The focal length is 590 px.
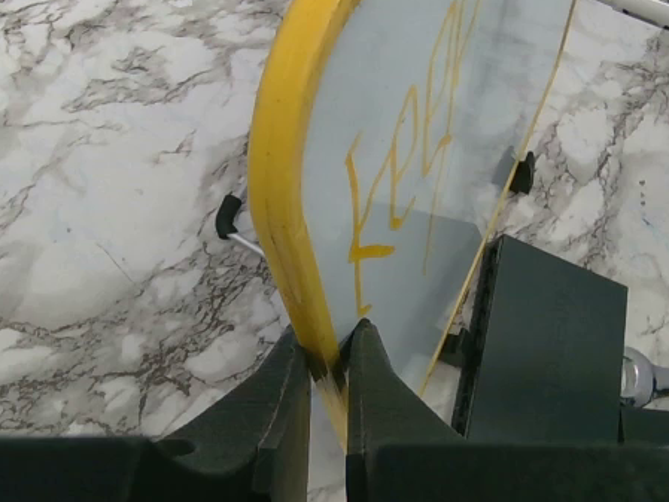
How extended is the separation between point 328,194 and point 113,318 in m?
0.247

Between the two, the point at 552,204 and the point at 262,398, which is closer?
the point at 262,398

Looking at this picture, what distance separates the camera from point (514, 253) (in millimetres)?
369

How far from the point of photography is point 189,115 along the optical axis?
14.38 inches

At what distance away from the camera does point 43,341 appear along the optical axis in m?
0.297

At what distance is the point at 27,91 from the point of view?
340 mm

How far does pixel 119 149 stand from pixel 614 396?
0.333 metres

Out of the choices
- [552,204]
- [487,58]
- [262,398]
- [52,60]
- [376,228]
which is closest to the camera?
[262,398]

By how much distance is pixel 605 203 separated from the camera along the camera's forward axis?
0.443 meters

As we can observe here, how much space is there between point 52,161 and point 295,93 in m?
0.300

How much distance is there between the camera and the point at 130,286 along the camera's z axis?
0.318 meters

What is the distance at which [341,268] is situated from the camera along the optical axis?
4.52 inches

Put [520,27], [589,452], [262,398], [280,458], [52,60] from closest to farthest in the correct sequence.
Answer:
[589,452] < [280,458] < [262,398] < [520,27] < [52,60]

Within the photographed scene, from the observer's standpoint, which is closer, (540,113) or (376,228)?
(376,228)

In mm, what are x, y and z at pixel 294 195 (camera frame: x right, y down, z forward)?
(-5, -7, 80)

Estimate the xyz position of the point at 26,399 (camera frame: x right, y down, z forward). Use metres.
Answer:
(-0.149, 0.072, 0.286)

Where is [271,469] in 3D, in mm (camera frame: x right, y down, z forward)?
(-7, 24, 64)

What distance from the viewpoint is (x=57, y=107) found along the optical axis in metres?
0.342

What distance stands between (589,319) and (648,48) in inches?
12.08

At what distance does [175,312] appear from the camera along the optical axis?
12.61 inches

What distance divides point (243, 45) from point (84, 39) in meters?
0.098

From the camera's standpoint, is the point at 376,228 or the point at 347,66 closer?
the point at 347,66

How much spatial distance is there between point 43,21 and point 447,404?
33.3cm
